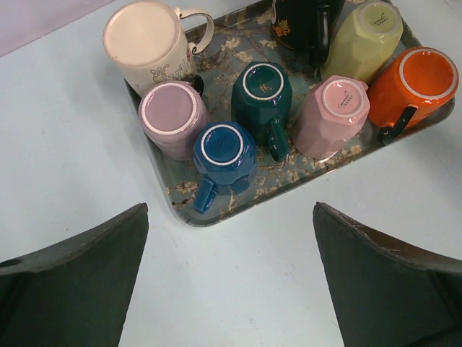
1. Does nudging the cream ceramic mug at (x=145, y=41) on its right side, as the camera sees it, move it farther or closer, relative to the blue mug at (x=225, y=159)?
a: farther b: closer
a
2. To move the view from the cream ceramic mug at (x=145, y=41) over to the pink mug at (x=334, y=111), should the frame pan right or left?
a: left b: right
b
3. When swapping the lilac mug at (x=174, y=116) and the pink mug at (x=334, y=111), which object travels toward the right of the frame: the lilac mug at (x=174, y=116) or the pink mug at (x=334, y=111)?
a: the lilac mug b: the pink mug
a
